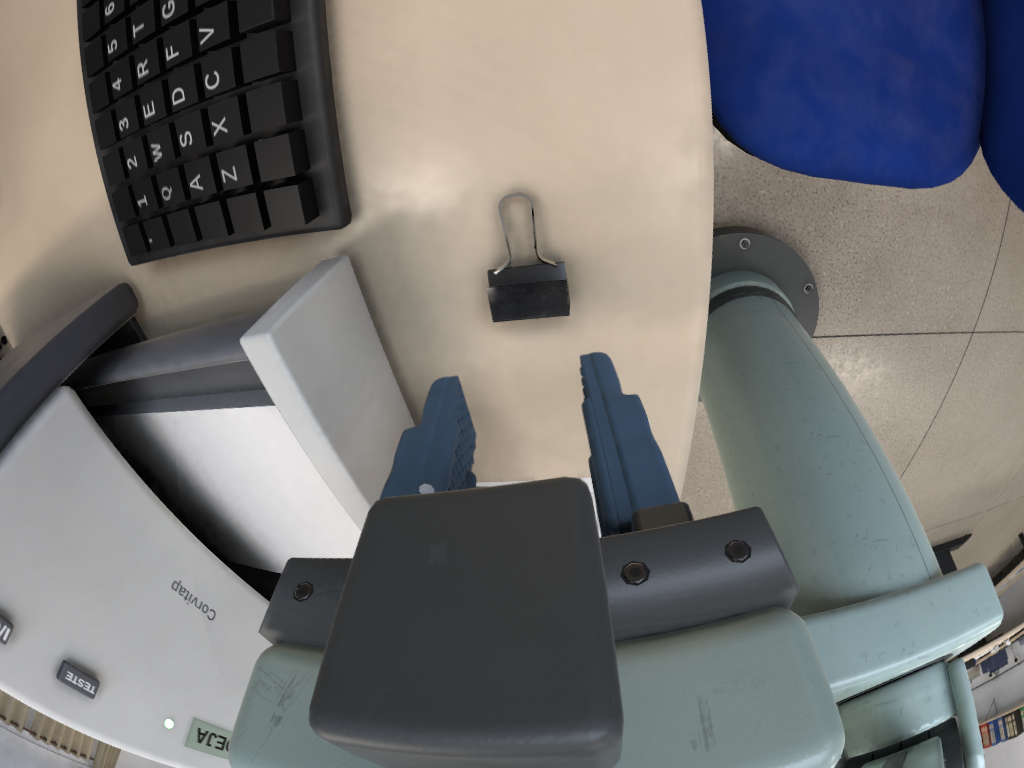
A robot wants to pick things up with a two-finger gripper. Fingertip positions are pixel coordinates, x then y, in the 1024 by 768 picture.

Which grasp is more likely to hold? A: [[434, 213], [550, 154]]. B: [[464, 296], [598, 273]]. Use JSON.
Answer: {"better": "B", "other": "slips"}

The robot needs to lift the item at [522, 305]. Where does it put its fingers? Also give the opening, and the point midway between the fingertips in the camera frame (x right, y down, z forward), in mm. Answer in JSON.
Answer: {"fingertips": [[443, 278], [615, 273]], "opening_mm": 73, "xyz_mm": [7, -46, 177]}

